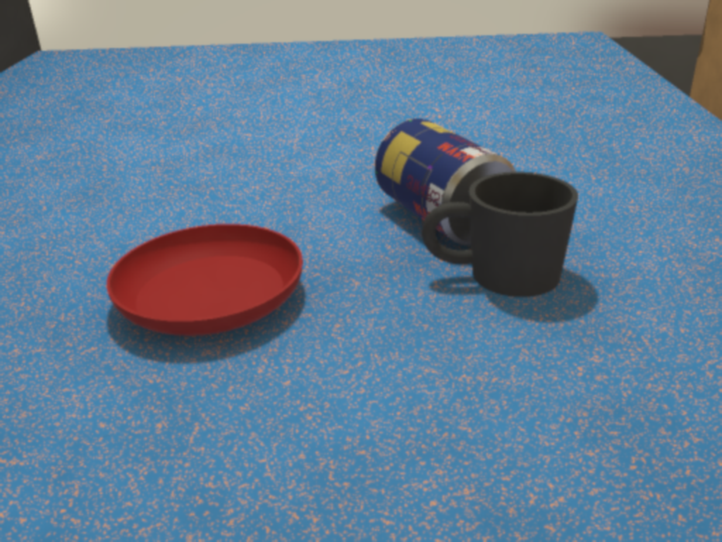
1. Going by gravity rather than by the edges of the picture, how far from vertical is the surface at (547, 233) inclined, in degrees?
4°
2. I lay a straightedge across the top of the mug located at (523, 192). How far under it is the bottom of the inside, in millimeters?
61mm
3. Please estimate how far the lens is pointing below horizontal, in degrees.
30°
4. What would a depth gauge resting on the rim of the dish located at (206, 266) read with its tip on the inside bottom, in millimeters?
20mm
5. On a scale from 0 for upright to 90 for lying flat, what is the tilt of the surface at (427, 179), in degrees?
26°
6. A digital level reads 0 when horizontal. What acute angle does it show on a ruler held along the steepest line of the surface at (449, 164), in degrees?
35°
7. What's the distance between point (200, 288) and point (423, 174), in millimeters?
189mm
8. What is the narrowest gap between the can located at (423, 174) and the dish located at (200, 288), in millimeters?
105mm
